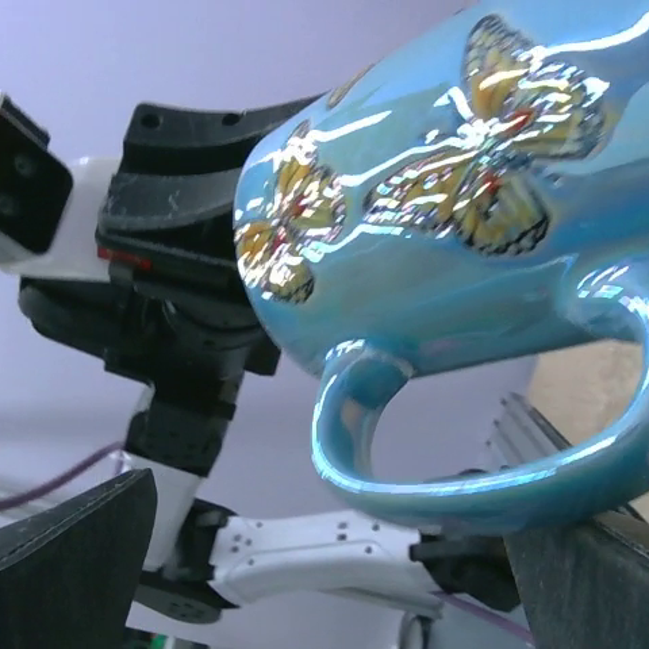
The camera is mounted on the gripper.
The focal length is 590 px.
the handle at column 559, row 460 horizontal side vs hand	right
lens-to-handle at column 559, row 460 distance	9.2cm
